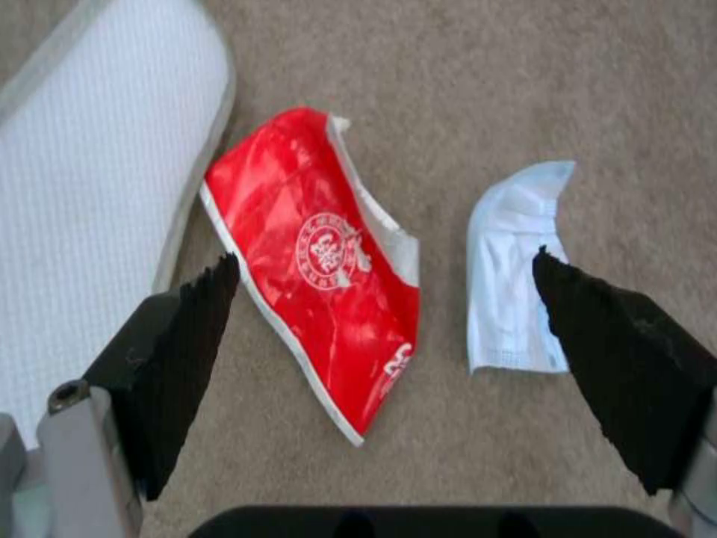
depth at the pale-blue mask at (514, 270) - 0.238 m
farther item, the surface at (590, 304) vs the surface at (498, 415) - the surface at (498, 415)
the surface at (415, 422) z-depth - 0.222 m
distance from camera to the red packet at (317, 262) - 0.230 m
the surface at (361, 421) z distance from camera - 0.214 m
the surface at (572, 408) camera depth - 0.238 m
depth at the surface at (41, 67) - 0.183 m
